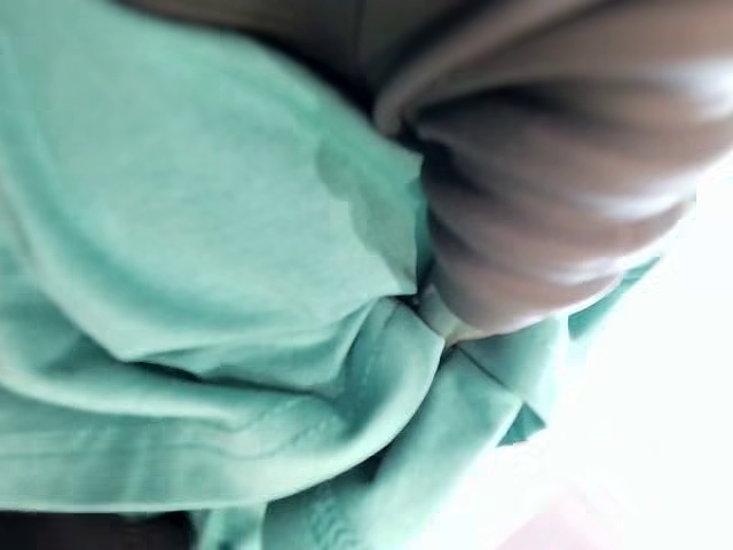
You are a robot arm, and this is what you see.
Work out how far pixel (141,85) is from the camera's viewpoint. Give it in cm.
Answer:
7.9
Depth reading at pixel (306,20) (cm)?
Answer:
7.6
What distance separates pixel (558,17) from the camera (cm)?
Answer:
5.0
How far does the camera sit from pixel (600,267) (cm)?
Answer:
9.2
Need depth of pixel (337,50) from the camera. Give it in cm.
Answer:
7.8
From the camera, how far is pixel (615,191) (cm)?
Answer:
7.0
